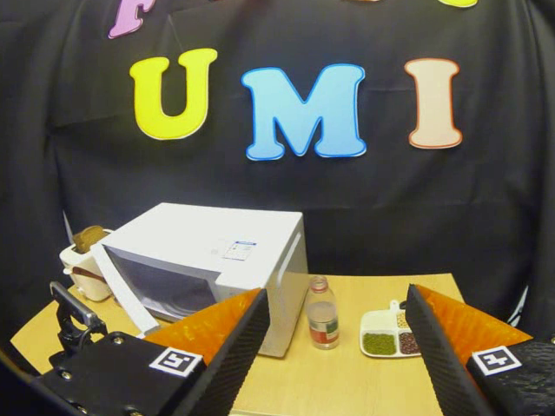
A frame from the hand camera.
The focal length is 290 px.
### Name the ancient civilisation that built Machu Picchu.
Machu Picchu was built by the Inca civilisation.

### For this photo, is the surface at (465, 274) or the surface at (293, 314) closer to the camera?
the surface at (293, 314)

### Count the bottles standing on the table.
There is one bottle on the table.

### What depth would a depth sensor at the camera report for the door at pixel (162, 284)?
~65.4 centimeters

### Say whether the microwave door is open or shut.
The microwave door is open.

### Where along the depth axis is the surface at (177, 226), counting from the camera?
~56.0 centimeters

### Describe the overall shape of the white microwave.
The microwave is a rectangular box.

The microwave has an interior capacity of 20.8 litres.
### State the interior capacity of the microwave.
20.8 litres

### which is nearer, the surface at (511, 249) or the surface at (554, 207)
the surface at (554, 207)

